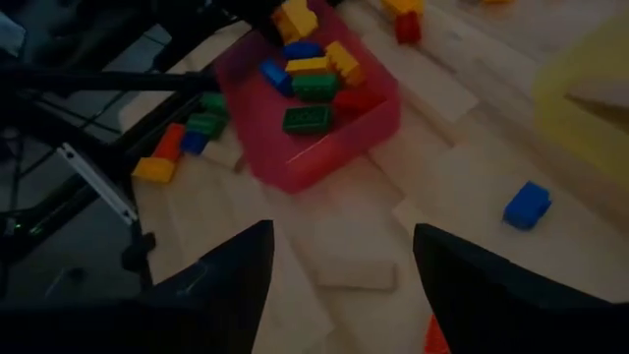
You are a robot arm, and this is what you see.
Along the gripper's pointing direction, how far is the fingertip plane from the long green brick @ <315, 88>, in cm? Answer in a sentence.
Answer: The remaining forward travel before the fingers are even with the long green brick @ <315, 88> is 33.9 centimetres.
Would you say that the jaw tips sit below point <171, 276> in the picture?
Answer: No.
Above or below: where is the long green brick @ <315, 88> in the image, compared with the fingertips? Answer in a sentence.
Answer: The long green brick @ <315, 88> appears above the fingertips in the image.
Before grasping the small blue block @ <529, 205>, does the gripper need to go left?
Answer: No.
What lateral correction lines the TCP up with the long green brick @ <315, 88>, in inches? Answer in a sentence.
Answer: I need to move sideways to line up with the long green brick @ <315, 88>, and the move is 0.5 inches left.
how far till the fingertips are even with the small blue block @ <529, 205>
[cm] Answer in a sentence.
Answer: Counting only the direction the gripper points, the small blue block @ <529, 205> is ahead of the jaw tips by 14.5 centimetres.
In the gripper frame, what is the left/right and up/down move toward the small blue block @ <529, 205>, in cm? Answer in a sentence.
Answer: In gripper coordinates, pointing the fingers straight at the small blue block @ <529, 205> calls for a shift of 16.7 centimetres right and 5.9 centimetres down.
